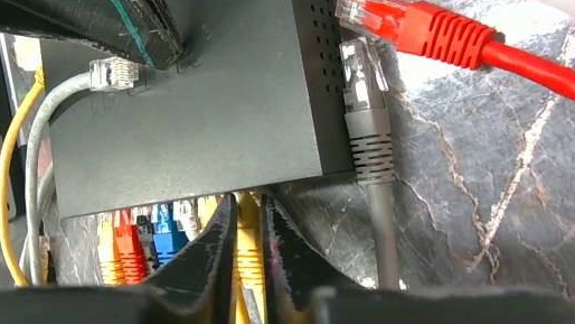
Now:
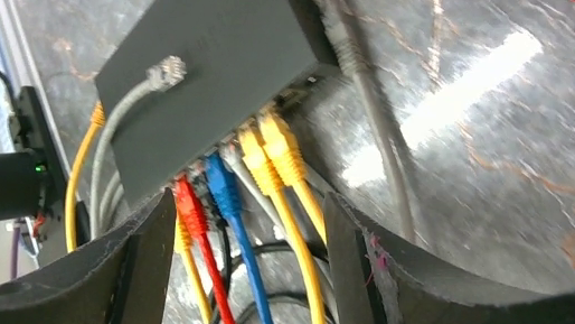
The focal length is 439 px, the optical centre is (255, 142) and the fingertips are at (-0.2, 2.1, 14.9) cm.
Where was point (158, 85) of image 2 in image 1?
[99, 86]
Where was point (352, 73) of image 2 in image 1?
[371, 183]
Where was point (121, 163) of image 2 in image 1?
[57, 155]
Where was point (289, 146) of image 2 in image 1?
[256, 245]
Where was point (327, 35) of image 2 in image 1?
[347, 121]
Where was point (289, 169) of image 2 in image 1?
[250, 271]
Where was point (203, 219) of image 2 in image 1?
[142, 268]
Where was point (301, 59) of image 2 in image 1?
[300, 151]
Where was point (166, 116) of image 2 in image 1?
[111, 127]
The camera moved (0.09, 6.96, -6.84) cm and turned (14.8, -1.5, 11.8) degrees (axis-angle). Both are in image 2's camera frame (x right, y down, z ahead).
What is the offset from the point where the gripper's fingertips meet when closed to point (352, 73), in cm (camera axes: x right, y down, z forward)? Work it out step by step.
Match in image 1: (371, 183)
Lens distortion: small
With the camera's turn undone = (371, 183) rotated by (-14.8, 1.5, -11.8) degrees = (408, 275)
Parallax in y = 275 − 73 = 202 px
Pixels from centre = 275 − 142 = 133 px
Depth = (focal length × move down − pixels from centre × move ahead) ÷ parallax = (439 × 6.96 − 133 × (-6.84)) ÷ 202 = (3055.44 − (-909.72)) ÷ 202 = 3965.16 ÷ 202 = 19.6 cm
Right of the camera = (x − centre x) × depth ÷ focal length = (352 − 255) × 19.6 ÷ 439 = 4.3 cm
Down from the camera = (y − centre y) × depth ÷ focal length = (73 − 142) × 19.6 ÷ 439 = -3.1 cm
From the fingertips = (right, down, depth) − fingertips = (4.3, -3.1, 19.6) − (-0.2, 2.1, 14.9) = (4.5, -5.2, 4.7) cm
Between the fingers? no
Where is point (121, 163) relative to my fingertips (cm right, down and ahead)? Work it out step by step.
Match in image 1: (57, 155)
Lens distortion: small
With the camera's turn undone = (57, 155) rotated by (-14.8, 1.5, -11.8) degrees = (79, 312)
Parallax in y = 312 − 163 = 149 px
Pixels from centre = 312 − 142 = 170 px
Depth = (focal length × move down − pixels from centre × move ahead) ÷ parallax = (439 × 6.96 − 170 × (-6.84)) ÷ 149 = (3055.44 − (-1162.8)) ÷ 149 = 4218.24 ÷ 149 = 28.3 cm
Right of the camera = (x − centre x) × depth ÷ focal length = (121 − 255) × 28.3 ÷ 439 = -8.6 cm
Down from the camera = (y − centre y) × depth ÷ focal length = (163 − 142) × 28.3 ÷ 439 = 1.4 cm
From the fingertips = (right, down, depth) − fingertips = (-8.6, 1.4, 28.3) − (-0.2, 2.1, 14.9) = (-8.4, -0.7, 13.4) cm
Between the fingers? no
